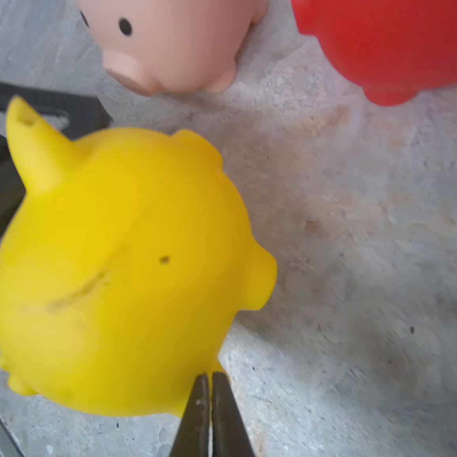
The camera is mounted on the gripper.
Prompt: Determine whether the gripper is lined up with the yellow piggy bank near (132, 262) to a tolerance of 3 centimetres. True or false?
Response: false

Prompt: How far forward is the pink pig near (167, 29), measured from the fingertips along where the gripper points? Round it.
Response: around 11 centimetres

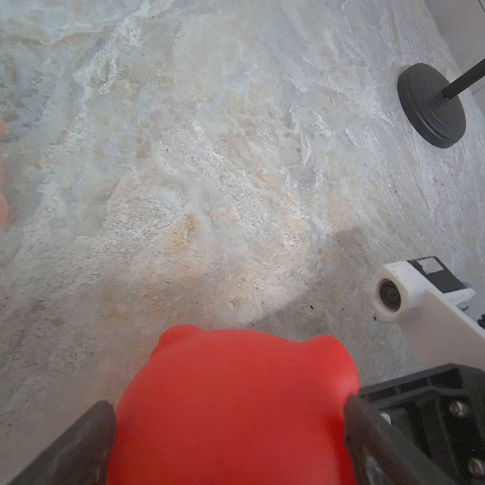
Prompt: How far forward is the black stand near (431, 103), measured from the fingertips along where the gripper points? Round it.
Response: around 33 centimetres

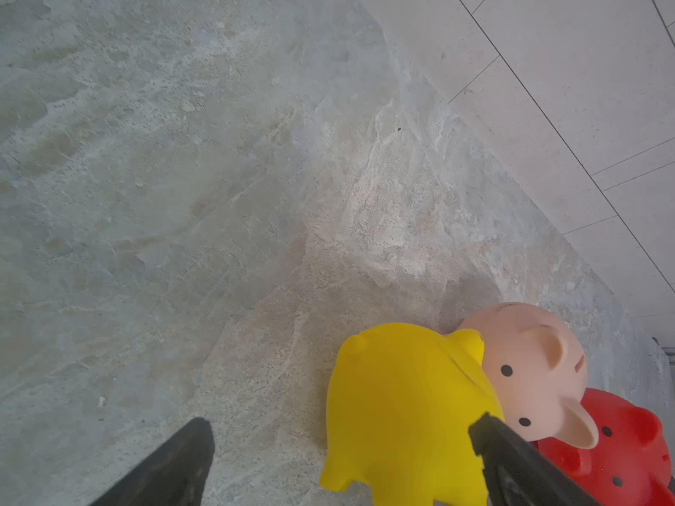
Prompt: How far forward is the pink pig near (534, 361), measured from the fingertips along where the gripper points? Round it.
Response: around 9 centimetres

